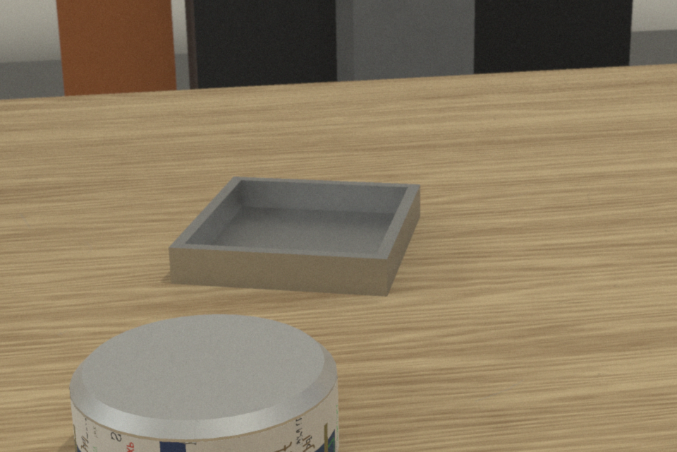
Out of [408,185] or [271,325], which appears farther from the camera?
[408,185]

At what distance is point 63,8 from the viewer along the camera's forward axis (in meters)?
2.527

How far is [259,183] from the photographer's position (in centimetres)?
64.4

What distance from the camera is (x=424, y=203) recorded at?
659mm

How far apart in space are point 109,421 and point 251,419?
0.138 feet

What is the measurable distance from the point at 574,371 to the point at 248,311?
0.459 ft

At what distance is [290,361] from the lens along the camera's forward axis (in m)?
0.402

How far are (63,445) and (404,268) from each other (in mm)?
199

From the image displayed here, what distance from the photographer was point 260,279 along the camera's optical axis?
1.805 feet

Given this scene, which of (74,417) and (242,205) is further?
(242,205)

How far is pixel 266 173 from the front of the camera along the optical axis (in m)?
0.714

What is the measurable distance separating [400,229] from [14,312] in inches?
6.79

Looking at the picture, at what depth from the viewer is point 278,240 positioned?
0.601 meters

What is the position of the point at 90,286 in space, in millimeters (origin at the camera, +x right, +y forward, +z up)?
(-110, 558, -27)

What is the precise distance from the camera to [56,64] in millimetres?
4917

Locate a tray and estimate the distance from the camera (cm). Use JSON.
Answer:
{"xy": [299, 227], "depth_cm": 61.7}

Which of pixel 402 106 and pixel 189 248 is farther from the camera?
pixel 402 106

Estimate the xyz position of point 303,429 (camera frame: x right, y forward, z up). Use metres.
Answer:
(-0.010, 0.379, -0.061)
